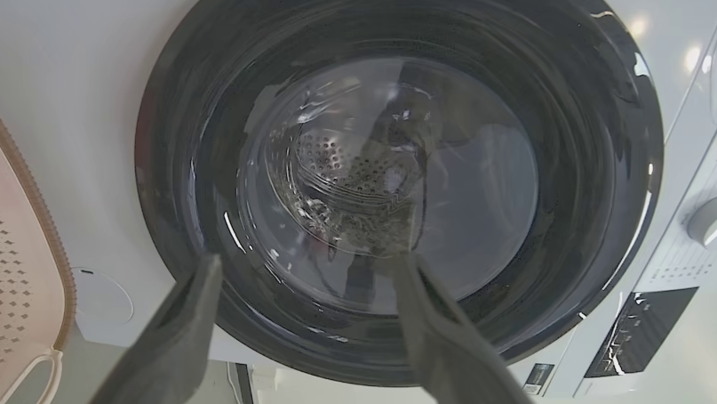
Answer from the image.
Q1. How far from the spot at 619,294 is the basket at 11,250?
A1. The real-world distance between the basket at 11,250 and the spot at 619,294 is approximately 0.632 meters.

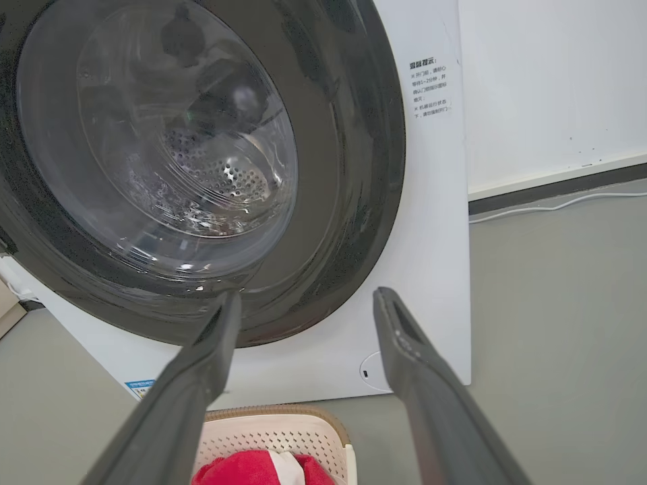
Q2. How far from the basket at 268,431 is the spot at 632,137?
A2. The real-world distance between the spot at 632,137 and the basket at 268,431 is approximately 0.908 meters.

